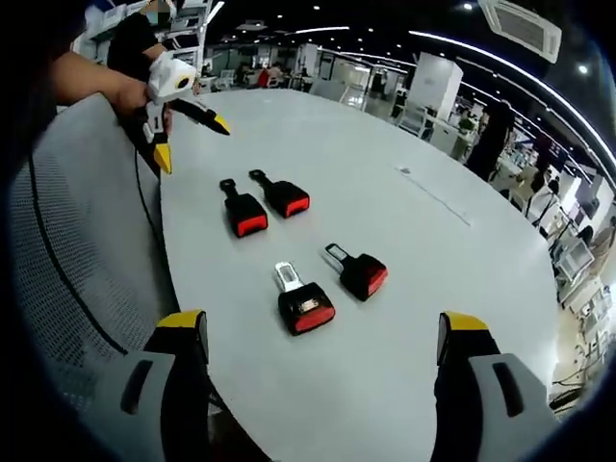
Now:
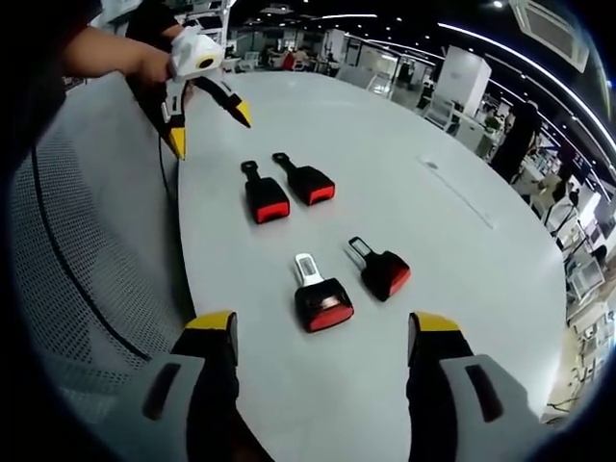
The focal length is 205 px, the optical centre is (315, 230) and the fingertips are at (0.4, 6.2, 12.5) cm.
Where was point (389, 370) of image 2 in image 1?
[377, 367]
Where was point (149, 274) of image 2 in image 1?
[138, 284]
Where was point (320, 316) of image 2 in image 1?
[303, 318]
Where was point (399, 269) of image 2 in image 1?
[376, 269]
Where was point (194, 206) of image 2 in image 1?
[176, 224]
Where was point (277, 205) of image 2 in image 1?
[256, 219]
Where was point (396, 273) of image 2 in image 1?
[373, 274]
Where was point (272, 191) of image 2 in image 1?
[251, 205]
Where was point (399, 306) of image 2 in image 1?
[379, 304]
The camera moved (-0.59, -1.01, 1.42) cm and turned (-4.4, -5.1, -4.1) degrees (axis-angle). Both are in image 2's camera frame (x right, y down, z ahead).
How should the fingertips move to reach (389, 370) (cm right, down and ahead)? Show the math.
In image 1: (377, 367)
Lens distortion: too large to triangulate
Estimated depth ≈ 16.9 cm
Right of the camera ≈ 7.8 cm
Down from the camera ≈ 14.9 cm
Offset = (right, down, depth) - fingertips = (7.8, 14.9, 16.9) - (0.4, 6.2, 12.5) = (7.4, 8.7, 4.4) cm
Is that point where the fingertips would close? no
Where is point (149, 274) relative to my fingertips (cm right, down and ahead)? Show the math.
In image 1: (138, 284)
Lens distortion: too large to triangulate
Estimated depth ≈ 17.5 cm
Right of the camera ≈ -19.3 cm
Down from the camera ≈ 5.2 cm
Offset = (right, down, depth) - fingertips = (-19.3, 5.2, 17.5) - (0.4, 6.2, 12.5) = (-19.7, -1.0, 5.0) cm
Is that point where the fingertips would close? no
